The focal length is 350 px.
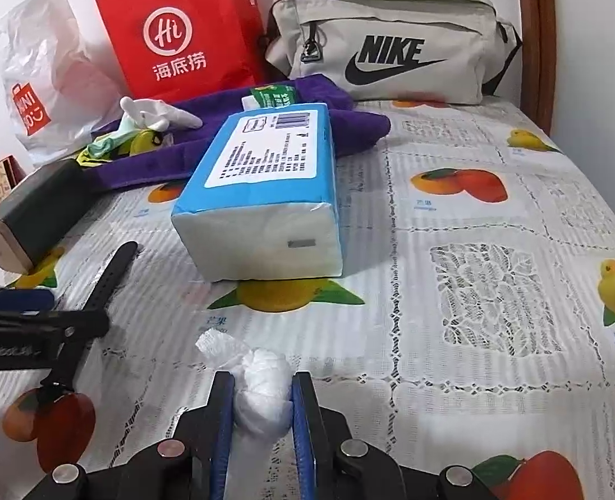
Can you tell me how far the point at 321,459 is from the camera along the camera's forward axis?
6.8 centimetres

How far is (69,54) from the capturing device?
41.6cm

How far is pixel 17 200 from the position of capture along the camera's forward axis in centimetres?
24.9

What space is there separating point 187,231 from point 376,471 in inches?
6.22

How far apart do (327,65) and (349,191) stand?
271 mm

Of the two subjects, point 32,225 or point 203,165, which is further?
point 32,225

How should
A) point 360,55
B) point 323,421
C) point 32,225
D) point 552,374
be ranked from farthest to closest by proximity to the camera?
point 360,55 > point 32,225 > point 552,374 > point 323,421

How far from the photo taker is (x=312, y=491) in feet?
0.201

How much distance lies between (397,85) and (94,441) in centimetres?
50.7

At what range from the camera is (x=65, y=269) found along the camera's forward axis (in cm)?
24.9

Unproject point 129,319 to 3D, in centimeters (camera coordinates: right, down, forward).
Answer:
(-11.1, 4.2, 19.3)

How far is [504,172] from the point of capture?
280 millimetres

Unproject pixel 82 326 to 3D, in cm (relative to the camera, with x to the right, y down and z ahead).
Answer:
(-12.8, 4.1, 16.4)

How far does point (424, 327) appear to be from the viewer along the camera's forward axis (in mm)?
167

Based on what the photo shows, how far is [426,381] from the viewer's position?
0.472 feet

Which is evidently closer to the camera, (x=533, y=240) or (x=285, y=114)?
(x=533, y=240)

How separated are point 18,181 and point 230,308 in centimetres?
99.3

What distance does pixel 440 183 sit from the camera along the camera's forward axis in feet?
0.886

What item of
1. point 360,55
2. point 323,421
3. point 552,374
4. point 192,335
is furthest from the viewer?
point 360,55

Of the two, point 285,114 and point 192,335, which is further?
point 285,114

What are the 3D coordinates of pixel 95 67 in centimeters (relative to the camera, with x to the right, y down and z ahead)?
(-35.9, -34.6, 47.2)

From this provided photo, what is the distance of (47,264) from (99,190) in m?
0.106

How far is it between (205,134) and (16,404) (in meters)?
0.371
